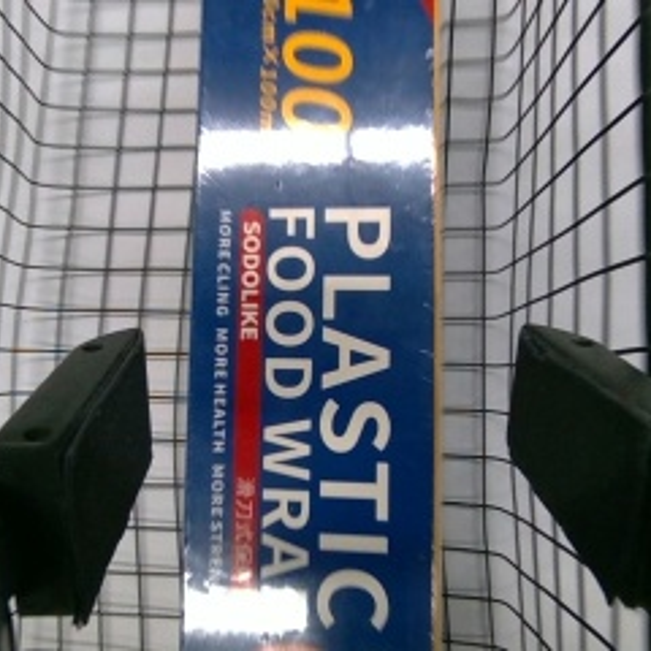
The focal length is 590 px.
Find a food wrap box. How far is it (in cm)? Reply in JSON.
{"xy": [316, 340], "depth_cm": 11.9}
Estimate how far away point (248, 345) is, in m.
0.121
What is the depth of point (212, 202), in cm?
12.4
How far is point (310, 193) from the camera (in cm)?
12.2
